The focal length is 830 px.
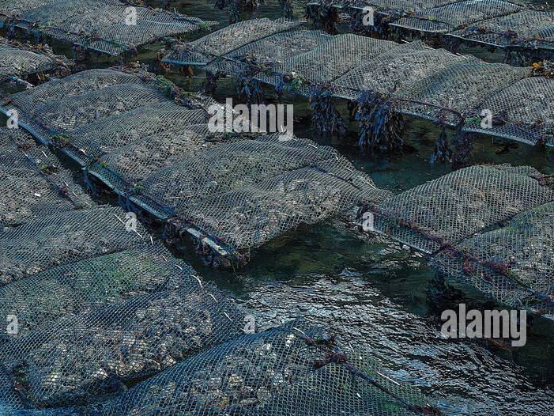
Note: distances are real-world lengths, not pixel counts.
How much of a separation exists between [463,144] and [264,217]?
261 cm

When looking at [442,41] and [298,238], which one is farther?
[442,41]

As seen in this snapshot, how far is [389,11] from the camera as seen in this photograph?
1137cm

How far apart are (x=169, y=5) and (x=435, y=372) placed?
31.0 ft

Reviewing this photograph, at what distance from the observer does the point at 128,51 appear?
1106 centimetres

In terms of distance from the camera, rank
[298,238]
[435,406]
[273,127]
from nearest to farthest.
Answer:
[435,406] < [298,238] < [273,127]

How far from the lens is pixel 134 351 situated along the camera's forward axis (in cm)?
549

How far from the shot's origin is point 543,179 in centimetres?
719

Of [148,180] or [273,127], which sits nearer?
[148,180]

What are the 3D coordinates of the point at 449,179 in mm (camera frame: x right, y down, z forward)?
(1447, -239, 7017)

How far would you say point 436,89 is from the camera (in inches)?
345

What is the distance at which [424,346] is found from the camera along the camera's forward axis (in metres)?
6.18

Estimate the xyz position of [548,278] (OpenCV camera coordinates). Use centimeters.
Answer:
(189, 49, 587)

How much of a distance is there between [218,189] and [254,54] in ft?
10.7

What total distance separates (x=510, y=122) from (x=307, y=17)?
556 cm

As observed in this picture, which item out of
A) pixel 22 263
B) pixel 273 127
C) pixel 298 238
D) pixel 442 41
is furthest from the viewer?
pixel 442 41

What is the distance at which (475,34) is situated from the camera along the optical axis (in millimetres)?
10594

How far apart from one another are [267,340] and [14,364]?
1.66m

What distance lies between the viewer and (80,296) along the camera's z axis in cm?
586

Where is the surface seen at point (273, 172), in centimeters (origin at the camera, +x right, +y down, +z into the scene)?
(-4, -32, 756)

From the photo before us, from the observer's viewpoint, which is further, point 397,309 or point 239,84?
point 239,84

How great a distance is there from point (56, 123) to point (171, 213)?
95.6 inches

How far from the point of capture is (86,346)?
17.9 feet
